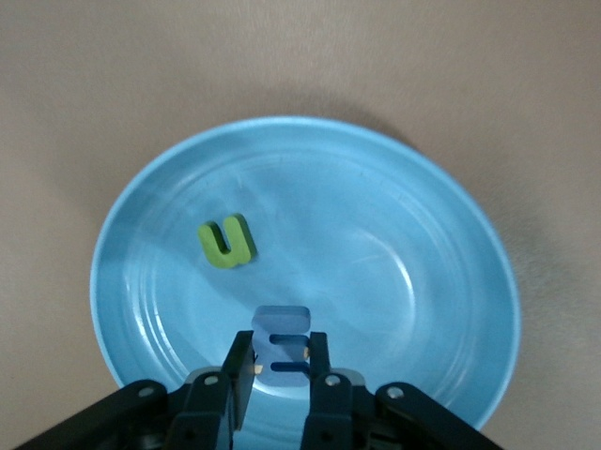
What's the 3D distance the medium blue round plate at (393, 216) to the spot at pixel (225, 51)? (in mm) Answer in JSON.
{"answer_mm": 104}
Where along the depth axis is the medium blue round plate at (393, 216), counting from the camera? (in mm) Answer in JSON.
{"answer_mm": 164}
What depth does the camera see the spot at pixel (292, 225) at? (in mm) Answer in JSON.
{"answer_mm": 175}
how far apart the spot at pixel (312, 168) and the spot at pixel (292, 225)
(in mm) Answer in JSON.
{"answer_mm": 30}
